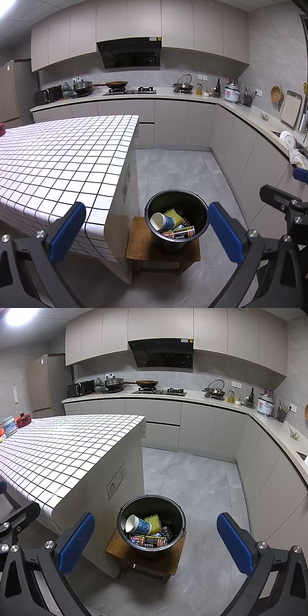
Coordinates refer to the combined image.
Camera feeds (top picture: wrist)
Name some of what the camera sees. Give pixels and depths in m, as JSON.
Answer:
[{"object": "yellow sponge", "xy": [175, 215], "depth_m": 0.562}, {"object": "printed can", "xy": [179, 233], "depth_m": 0.466}, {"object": "low wooden stool", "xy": [140, 248], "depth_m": 0.542}, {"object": "white tiled island", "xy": [50, 161], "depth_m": 0.369}, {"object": "black bucket", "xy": [201, 215], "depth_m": 0.532}, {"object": "paper cup", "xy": [161, 221], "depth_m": 0.473}]

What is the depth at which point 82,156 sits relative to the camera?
1.326ft

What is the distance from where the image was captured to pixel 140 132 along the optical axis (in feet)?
6.390

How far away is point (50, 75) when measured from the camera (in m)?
1.849

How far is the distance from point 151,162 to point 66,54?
2.029 meters

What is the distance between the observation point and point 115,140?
0.501m

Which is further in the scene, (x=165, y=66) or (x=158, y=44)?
(x=165, y=66)

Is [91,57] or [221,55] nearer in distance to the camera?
[221,55]

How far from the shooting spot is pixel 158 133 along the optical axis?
6.429ft

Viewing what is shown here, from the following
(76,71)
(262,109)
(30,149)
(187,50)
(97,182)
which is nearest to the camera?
(97,182)

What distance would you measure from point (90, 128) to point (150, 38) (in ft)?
5.317

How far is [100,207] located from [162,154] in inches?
70.66

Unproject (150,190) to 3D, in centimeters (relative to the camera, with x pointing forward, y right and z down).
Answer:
(143.3, -4.0, 37.4)

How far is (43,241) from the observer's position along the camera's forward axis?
0.055 m

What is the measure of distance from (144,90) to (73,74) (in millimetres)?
1321

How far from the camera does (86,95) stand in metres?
1.893

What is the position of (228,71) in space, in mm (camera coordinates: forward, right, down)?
(1858, 1239, -1367)

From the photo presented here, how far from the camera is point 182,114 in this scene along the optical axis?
1.795m
